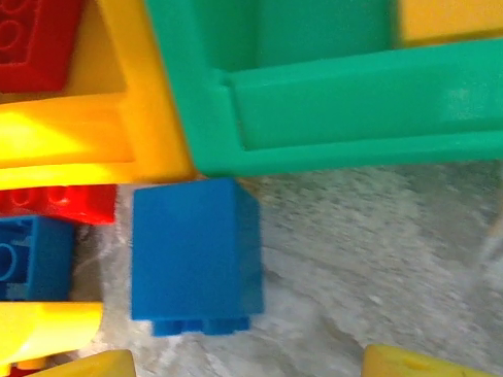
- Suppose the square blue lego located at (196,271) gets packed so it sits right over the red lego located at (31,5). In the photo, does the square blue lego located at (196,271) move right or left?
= left
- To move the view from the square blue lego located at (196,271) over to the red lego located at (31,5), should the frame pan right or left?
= left
